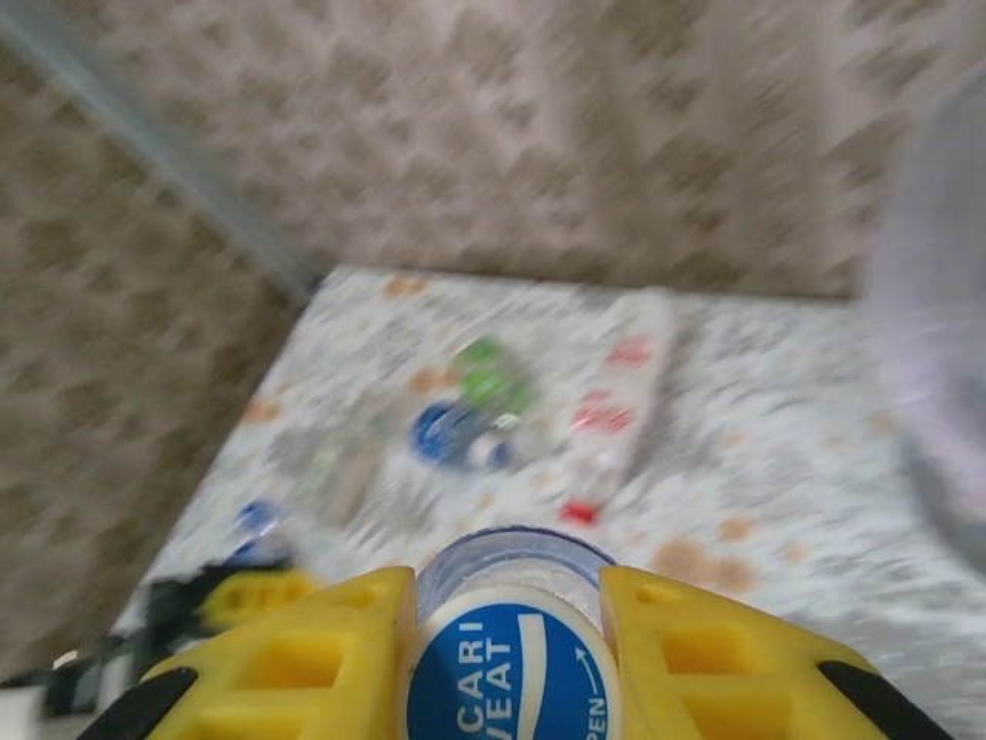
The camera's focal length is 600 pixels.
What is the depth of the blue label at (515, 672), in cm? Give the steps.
Actual size ≈ 2.3 cm
Edge pixels: (415, 672), (600, 672)
Size in the image = 600 - 415 = 185 px
Distance = focal length × actual size / size in the image = 600 × 2.3 / 185 = 7.5 cm
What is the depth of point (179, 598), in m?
0.26
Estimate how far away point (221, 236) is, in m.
0.86
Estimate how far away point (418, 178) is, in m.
0.66
